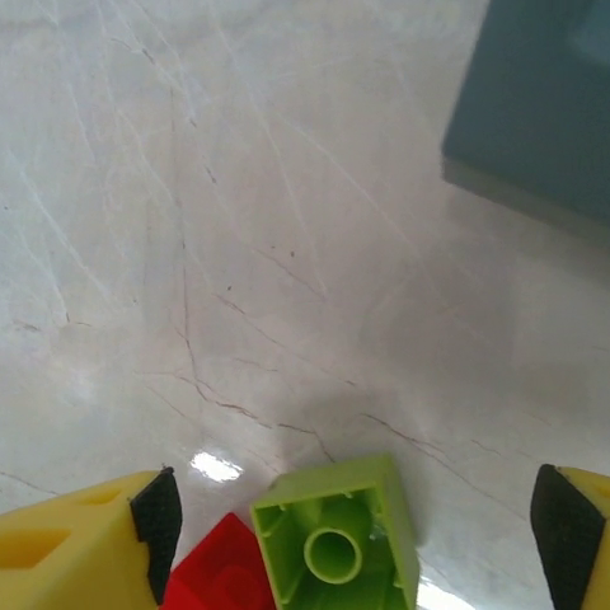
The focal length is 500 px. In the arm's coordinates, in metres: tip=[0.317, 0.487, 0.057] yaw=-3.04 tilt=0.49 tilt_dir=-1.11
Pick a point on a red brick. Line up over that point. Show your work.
Red brick: at (220, 578)
Spot straight below the gripper: (381, 439)
Error right in the image ≈ -0.037 m
Error up in the image ≈ -0.030 m
Image right, in the arm's axes = (cos(yaw), sin(yaw)) = (cos(-3.04), sin(-3.04)) = (-0.995, -0.101)
Image up, in the arm's axes = (-sin(yaw), cos(yaw)) = (0.101, -0.995)
Move = error right × image right + error up × image up = -0.037 × (-0.995, -0.101) + (-0.030) × (0.101, -0.995) = (0.034, 0.034) m
Goal = tip + move = (0.317, 0.487) + (0.034, 0.034) = (0.351, 0.521) m
Distance to move = √(0.034² + 0.034²) = 0.048 m
Lined up already (within 0.02 m)? 0.048 ≥ 0.02, so no
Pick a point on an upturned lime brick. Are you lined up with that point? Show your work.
Upturned lime brick: at (337, 547)
Spot straight below the gripper: (381, 439)
Error right in the image ≈ -0.010 m
Error up in the image ≈ -0.023 m
Image right, in the arm's axes = (cos(yaw), sin(yaw)) = (cos(-3.04), sin(-3.04)) = (-0.995, -0.101)
Image up, in the arm's axes = (-sin(yaw), cos(yaw)) = (0.101, -0.995)
Move = error right × image right + error up × image up = -0.010 × (-0.995, -0.101) + (-0.023) × (0.101, -0.995) = (0.008, 0.024) m
Goal = tip + move = (0.317, 0.487) + (0.008, 0.024) = (0.325, 0.511) m
Distance to move = √(0.008² + 0.024²) = 0.025 m
Lined up (within 0.02 m)? 0.025 ≥ 0.02, so no
